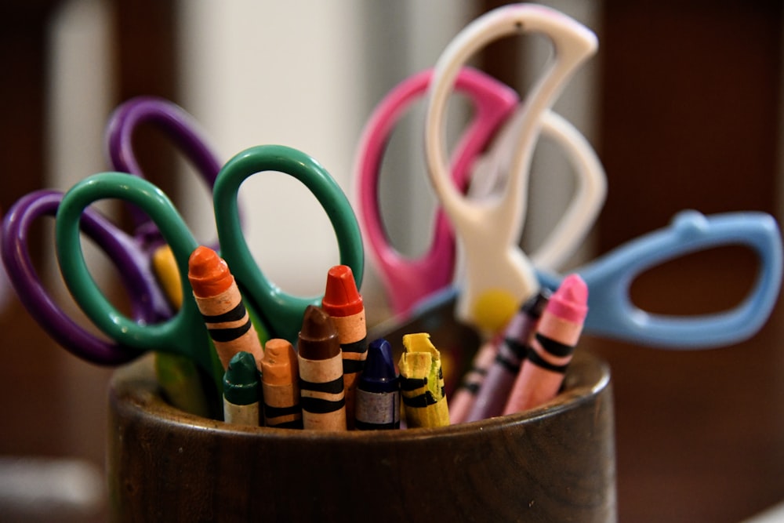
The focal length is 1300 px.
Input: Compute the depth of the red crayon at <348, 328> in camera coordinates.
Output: ~10.3 inches
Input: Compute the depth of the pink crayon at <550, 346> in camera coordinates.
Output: ~11.0 inches
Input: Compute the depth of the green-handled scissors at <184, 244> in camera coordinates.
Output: ~11.0 inches
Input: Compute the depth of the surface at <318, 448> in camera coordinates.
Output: ~9.6 inches
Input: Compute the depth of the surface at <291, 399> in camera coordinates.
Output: ~10.2 inches
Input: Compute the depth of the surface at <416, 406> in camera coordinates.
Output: ~10.2 inches
